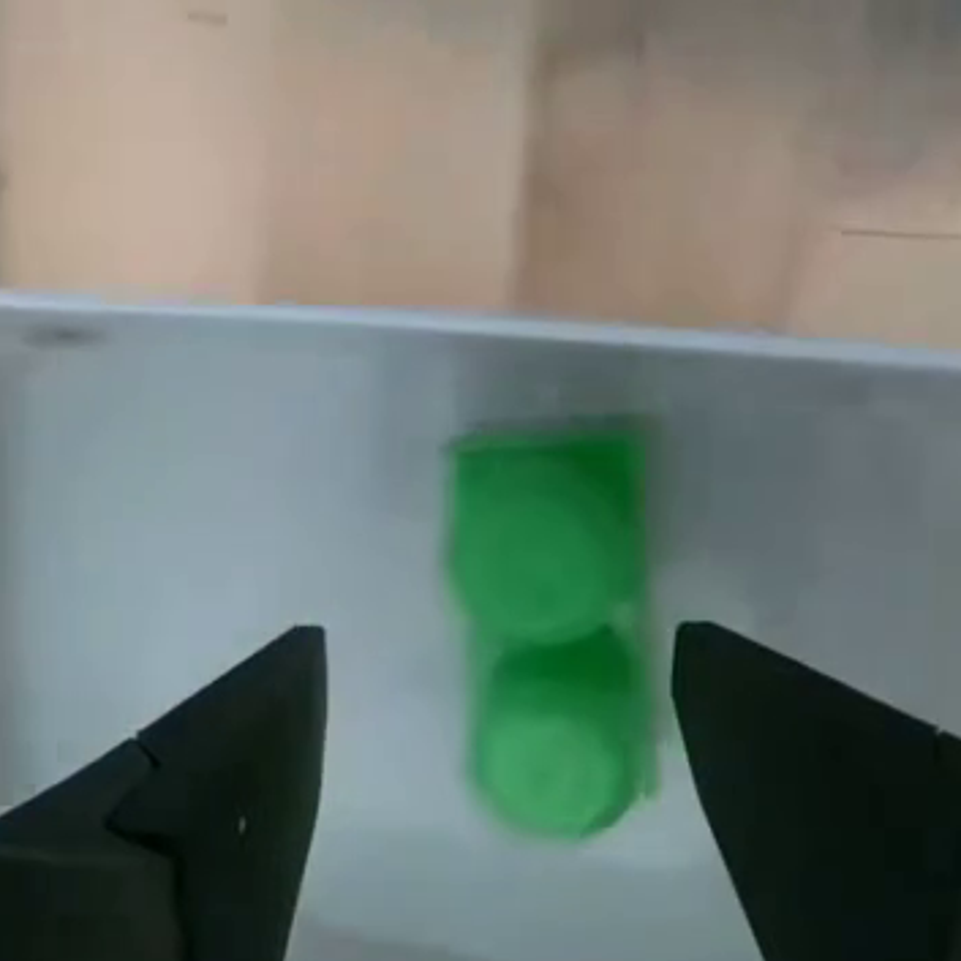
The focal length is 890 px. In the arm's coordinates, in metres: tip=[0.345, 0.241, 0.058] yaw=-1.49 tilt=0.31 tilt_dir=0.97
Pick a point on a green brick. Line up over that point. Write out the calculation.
Green brick: pixel (548, 668)
Spot straight below the gripper: (513, 613)
Gap right in the image ≈ 0.005 m
Gap up in the image ≈ -0.008 m
Image right, in the arm's axes = (cos(yaw), sin(yaw)) = (cos(-1.49), sin(-1.49)) = (0.081, -0.997)
Image up, in the arm's axes = (-sin(yaw), cos(yaw)) = (0.997, 0.081)
Move = gap right × image right + gap up × image up = 0.005 × (0.081, -0.997) + (-0.008) × (0.997, 0.081) = (-0.008, -0.006) m
New position = tip + move = (0.345, 0.241) + (-0.008, -0.006) = (0.337, 0.235) m
Length of the move = √((-0.008)² + (-0.006)²) = 0.010 m
Lined up already (within 0.02 m)? 0.010 < 0.02, so yes
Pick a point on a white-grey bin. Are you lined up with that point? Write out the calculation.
White-grey bin: pixel (80, 464)
Spot straight below the gripper: (513, 613)
Gap right in the image ≈ -0.093 m
Gap up in the image ≈ 0.016 m
Image right, in the arm's axes = (cos(yaw), sin(yaw)) = (cos(-1.49), sin(-1.49)) = (0.081, -0.997)
Image up, in the arm's axes = (-sin(yaw), cos(yaw)) = (0.997, 0.081)
Move = gap right × image right + gap up × image up = -0.093 × (0.081, -0.997) + 0.016 × (0.997, 0.081) = (0.008, 0.094) m
New position = tip + move = (0.345, 0.241) + (0.008, 0.094) = (0.353, 0.335) m
Length of the move = √(0.008² + 0.094²) = 0.094 m
Lined up (within 0.02 m)? 0.094 ≥ 0.02, so no
